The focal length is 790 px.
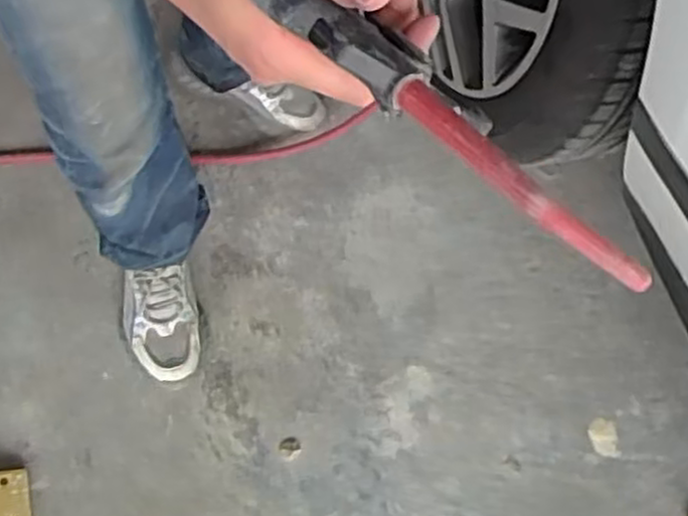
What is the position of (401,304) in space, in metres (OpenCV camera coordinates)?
(0.078, 0.064, 1.139)

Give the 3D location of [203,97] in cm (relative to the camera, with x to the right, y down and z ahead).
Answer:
(-22.6, -25.8, 122.8)

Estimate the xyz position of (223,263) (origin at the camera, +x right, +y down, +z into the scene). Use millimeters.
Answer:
(-177, 6, 1133)

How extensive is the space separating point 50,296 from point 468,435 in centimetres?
60.2

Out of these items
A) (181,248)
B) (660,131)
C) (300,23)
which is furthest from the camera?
(181,248)

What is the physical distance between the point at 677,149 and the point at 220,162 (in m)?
0.695

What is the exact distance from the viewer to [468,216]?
1224 millimetres

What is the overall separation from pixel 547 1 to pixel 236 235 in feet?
1.776

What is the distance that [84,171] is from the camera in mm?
792

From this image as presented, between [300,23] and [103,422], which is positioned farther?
[103,422]

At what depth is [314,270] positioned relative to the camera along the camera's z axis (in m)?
1.146

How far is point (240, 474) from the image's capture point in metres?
1.011

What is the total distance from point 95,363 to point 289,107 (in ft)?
1.566

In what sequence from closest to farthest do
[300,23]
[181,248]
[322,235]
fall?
[300,23]
[181,248]
[322,235]

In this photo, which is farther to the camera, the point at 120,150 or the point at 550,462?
the point at 550,462

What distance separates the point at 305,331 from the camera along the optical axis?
1107mm

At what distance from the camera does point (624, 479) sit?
1064mm

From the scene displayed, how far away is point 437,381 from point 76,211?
579 millimetres

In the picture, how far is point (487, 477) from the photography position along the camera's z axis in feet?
3.391

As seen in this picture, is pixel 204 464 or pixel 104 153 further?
pixel 204 464

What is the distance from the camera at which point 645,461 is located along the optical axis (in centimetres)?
107.6

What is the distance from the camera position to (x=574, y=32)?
2.691ft

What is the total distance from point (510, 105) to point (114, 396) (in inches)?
24.94
